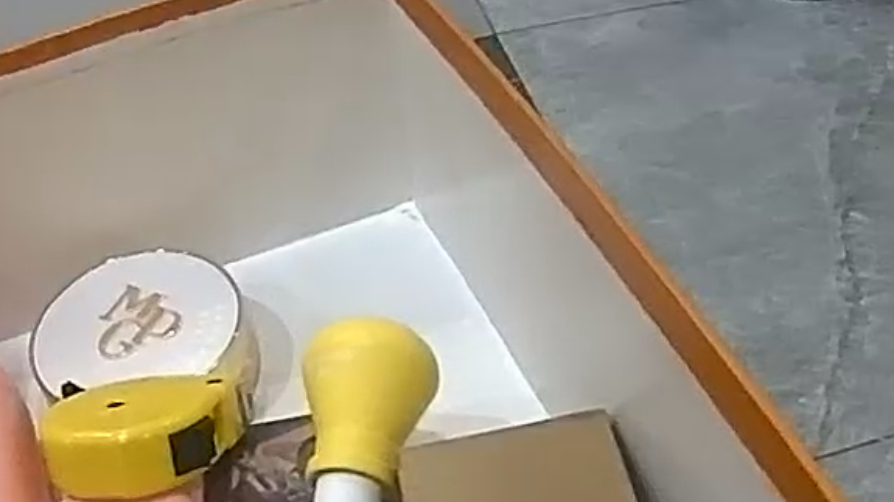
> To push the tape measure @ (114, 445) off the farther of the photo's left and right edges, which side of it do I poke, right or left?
left
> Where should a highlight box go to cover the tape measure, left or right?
left
